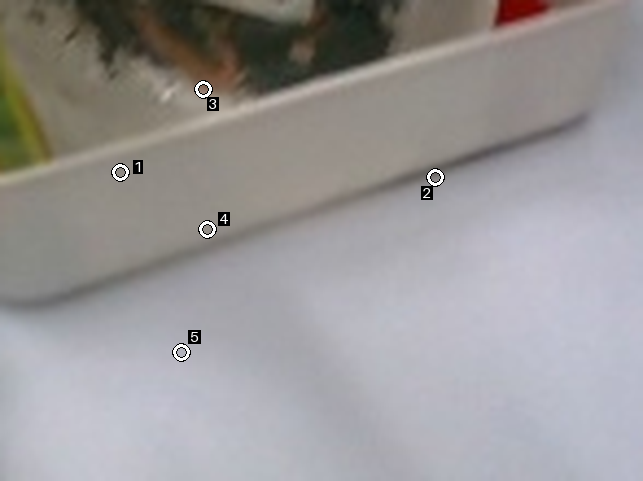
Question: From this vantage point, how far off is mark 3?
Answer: About 0.296 m.

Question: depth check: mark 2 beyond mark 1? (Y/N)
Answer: Y.

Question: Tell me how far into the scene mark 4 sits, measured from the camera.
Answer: About 0.269 m.

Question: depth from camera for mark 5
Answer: About 0.252 m.

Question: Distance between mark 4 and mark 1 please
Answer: About 0.040 m.

